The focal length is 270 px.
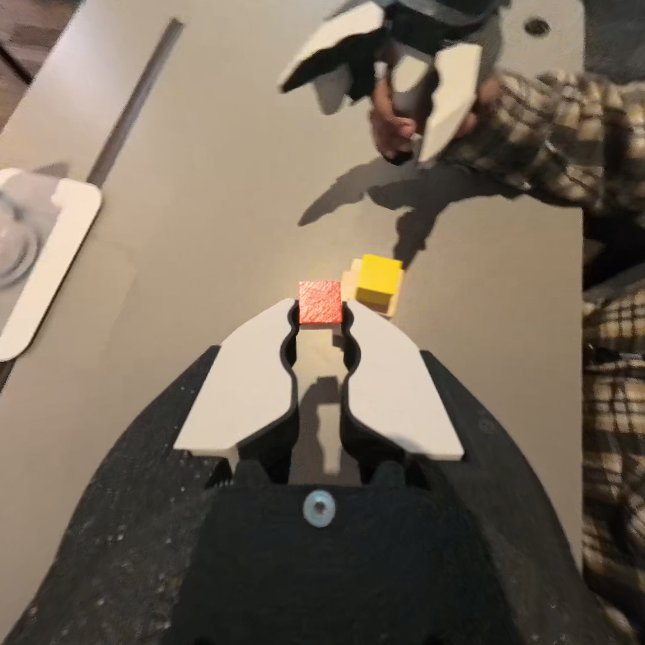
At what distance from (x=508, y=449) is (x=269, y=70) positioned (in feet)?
1.69

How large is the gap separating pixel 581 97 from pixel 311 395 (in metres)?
0.39

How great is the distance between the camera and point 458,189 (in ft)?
1.06

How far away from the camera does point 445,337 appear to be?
0.919ft

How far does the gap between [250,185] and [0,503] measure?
0.41 meters

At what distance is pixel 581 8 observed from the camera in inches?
15.17

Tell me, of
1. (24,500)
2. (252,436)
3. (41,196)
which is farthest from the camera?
(41,196)

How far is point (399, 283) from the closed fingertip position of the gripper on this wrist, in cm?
15.0

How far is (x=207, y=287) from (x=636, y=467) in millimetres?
458

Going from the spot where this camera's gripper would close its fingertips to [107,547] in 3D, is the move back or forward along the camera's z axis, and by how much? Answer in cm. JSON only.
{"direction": "back", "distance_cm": 9.7}

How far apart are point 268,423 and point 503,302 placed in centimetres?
30.3

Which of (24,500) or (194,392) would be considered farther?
(24,500)

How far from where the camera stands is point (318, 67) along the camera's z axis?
0.20 m

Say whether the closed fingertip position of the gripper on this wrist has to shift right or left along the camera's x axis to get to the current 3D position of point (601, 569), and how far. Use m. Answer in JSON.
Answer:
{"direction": "right", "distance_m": 0.271}

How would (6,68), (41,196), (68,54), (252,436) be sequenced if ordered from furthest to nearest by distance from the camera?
(6,68) → (68,54) → (41,196) → (252,436)

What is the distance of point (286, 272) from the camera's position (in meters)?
0.31

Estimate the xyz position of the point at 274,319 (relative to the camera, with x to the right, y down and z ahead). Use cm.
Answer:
(-1.9, -0.1, 10.8)

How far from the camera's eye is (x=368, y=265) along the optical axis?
0.18 meters

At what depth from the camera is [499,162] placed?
0.29 m

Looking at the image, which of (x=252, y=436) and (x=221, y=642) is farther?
(x=252, y=436)

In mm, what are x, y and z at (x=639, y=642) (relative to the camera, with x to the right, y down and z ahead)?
(305, 308, 261)

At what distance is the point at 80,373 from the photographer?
0.943 feet

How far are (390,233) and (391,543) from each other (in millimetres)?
309

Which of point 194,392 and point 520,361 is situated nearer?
point 194,392

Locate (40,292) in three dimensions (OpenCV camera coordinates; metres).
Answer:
(-0.321, -0.034, 0.308)

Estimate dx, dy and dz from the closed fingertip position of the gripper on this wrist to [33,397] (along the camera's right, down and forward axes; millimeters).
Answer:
(-302, 88, 140)

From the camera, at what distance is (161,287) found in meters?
0.31
